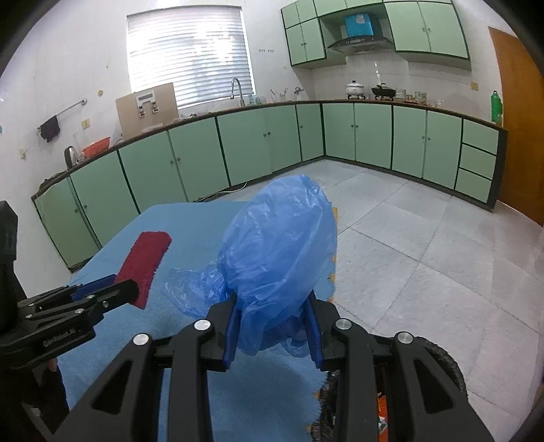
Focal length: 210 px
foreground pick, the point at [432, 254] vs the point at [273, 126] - The point at [432, 254]
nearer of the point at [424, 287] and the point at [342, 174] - The point at [424, 287]
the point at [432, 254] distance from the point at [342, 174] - 1.3 m
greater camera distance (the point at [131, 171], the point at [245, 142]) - The point at [245, 142]
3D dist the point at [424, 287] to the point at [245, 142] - 1.8 m
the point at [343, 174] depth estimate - 2.0 m
